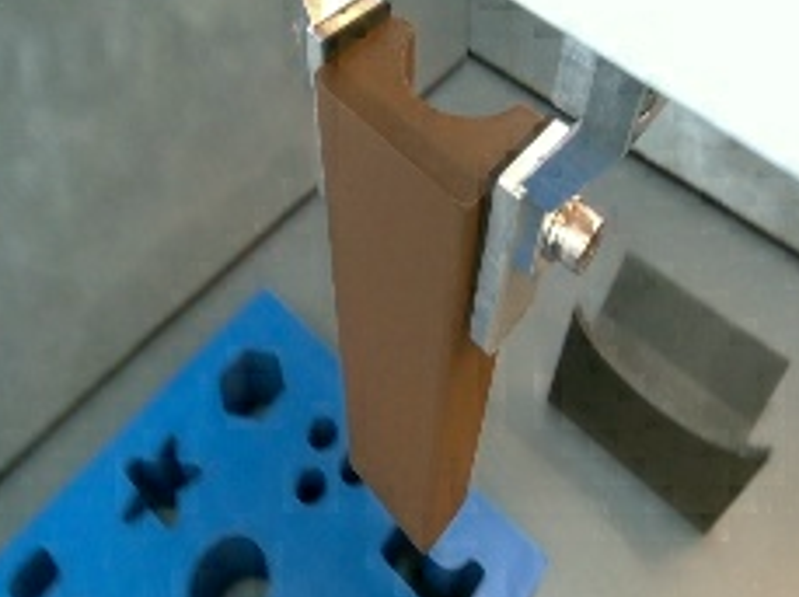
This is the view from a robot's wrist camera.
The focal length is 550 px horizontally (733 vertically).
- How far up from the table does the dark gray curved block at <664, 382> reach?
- 2.5 inches
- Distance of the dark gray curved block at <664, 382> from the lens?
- 15.7 inches
